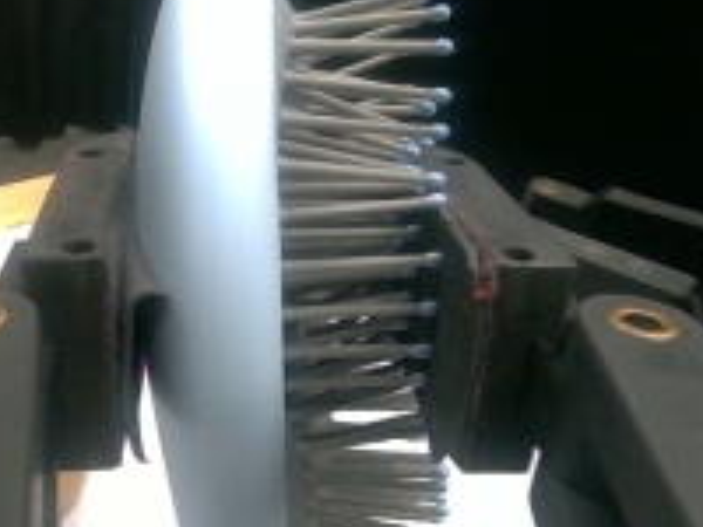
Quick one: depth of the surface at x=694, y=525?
About 0.060 metres.
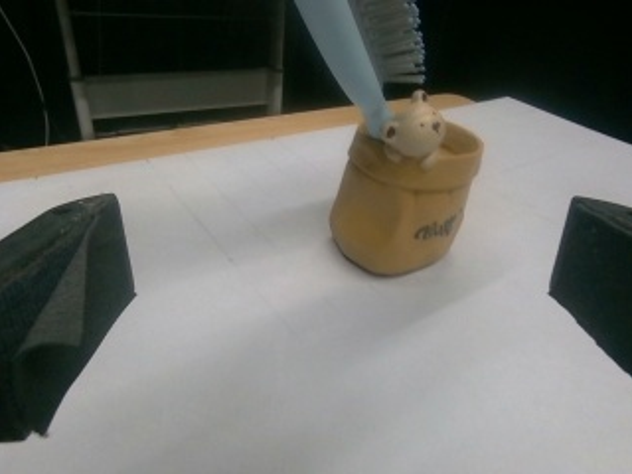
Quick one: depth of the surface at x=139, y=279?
About 0.237 metres.
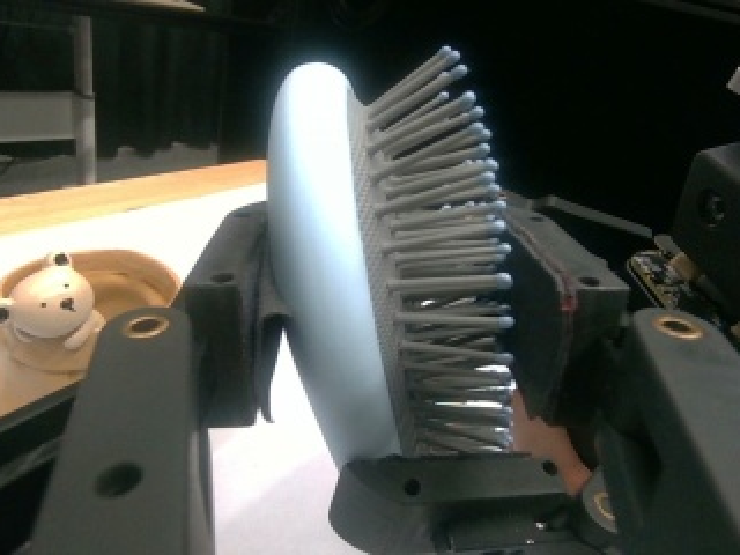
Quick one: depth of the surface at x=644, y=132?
About 1.056 metres.
